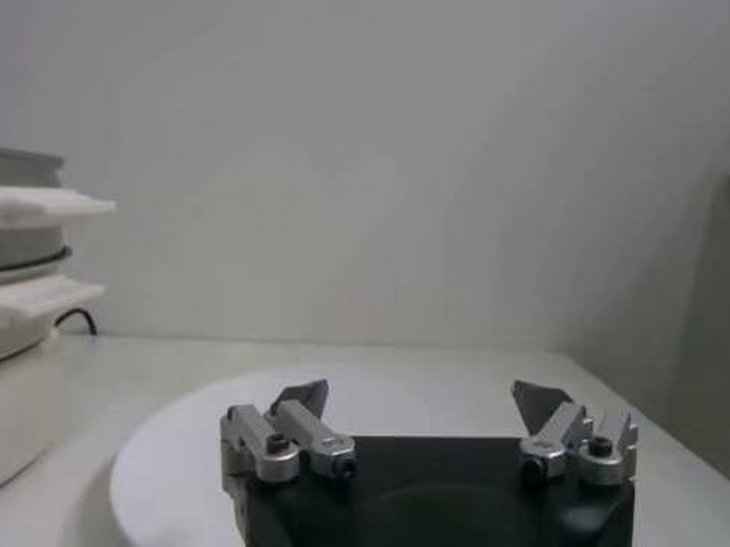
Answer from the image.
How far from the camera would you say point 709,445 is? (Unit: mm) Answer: The depth is 712 millimetres.
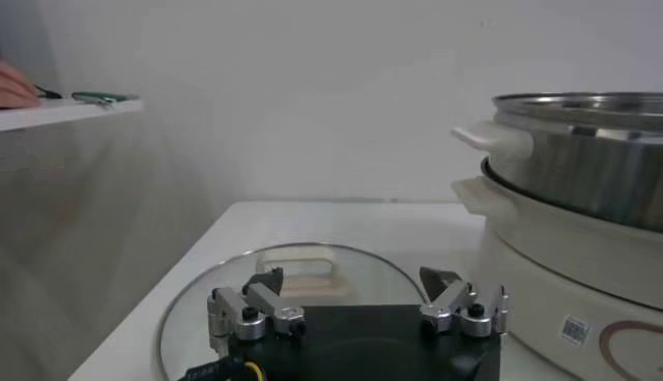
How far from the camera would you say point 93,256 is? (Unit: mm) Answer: The depth is 775 millimetres.
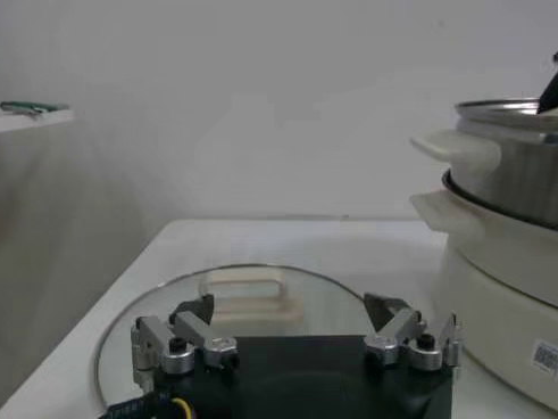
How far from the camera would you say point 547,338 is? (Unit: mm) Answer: The depth is 265 millimetres.
